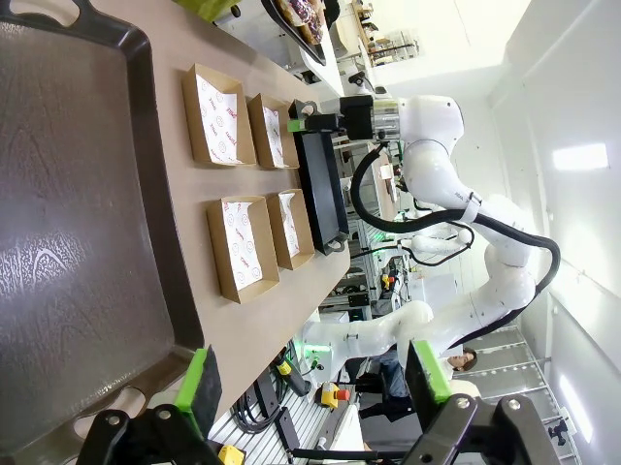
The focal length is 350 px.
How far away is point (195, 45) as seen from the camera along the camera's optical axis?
46.9cm

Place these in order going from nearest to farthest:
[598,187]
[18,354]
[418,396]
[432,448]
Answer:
[432,448] < [418,396] < [18,354] < [598,187]

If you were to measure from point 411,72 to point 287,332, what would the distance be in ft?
13.237

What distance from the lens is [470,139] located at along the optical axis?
414.6 centimetres

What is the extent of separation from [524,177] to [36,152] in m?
4.639

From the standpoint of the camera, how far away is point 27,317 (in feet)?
0.660

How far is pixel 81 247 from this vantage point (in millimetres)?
264

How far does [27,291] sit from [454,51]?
4.497 metres

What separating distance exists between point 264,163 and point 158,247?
0.335 meters

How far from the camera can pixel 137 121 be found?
1.106 feet

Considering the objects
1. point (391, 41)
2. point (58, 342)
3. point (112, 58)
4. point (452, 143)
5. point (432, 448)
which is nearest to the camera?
point (432, 448)

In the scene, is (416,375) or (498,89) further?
(498,89)

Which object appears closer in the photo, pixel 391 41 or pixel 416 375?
pixel 416 375

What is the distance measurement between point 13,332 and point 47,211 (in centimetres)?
10.3

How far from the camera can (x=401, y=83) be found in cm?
388.8

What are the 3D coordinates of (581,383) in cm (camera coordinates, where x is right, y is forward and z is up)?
(281.1, 262.6, -151.1)

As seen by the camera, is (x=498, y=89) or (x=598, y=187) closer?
(x=598, y=187)

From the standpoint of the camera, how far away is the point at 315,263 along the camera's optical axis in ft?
2.686

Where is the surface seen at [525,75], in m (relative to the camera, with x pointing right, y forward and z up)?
(2.390, 3.095, 1.803)

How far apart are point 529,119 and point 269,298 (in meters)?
4.003

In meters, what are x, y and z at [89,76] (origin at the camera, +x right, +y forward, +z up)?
(-0.223, 0.280, 0.163)

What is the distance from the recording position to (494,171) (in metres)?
4.157

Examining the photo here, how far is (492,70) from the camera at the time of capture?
138.73 inches
